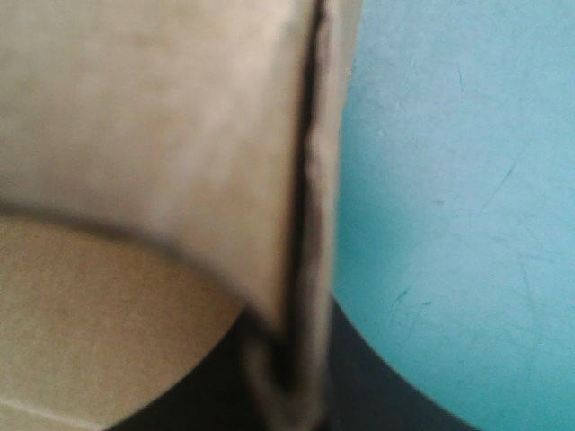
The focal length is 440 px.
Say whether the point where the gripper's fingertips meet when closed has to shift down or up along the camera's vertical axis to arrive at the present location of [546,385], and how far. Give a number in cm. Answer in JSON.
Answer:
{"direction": "down", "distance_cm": 6.8}

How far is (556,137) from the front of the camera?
0.725 feet

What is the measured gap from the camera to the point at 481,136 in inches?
8.89

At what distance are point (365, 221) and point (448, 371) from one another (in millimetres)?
92

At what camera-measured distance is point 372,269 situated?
240mm

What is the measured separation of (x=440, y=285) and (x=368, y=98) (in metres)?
0.10

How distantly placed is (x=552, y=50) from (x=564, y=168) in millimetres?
58

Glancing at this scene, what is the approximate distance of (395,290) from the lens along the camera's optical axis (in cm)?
23.9

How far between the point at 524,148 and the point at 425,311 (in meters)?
0.10

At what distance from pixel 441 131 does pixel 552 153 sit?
0.177 feet

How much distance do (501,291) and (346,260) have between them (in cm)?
8.1

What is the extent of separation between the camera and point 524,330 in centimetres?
23.2

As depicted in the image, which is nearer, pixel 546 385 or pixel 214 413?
pixel 214 413

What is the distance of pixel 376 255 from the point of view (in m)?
0.24

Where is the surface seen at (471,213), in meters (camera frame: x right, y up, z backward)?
(0.095, -0.010, -0.230)

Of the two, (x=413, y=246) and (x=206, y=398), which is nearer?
(x=206, y=398)

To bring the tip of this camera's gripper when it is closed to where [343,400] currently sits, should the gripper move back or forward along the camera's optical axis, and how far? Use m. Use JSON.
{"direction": "back", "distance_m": 0.055}

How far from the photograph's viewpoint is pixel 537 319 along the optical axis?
23.1cm

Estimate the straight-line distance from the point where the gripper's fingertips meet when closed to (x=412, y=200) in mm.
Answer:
132

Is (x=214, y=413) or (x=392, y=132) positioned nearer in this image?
(x=214, y=413)

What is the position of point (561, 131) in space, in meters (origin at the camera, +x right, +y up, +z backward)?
(0.135, 0.031, -0.221)

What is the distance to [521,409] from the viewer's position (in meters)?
0.24

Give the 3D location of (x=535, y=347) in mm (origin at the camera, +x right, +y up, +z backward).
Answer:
(129, -79, -232)

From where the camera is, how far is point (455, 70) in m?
0.23

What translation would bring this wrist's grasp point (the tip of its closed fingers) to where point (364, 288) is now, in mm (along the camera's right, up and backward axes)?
(41, -19, -119)
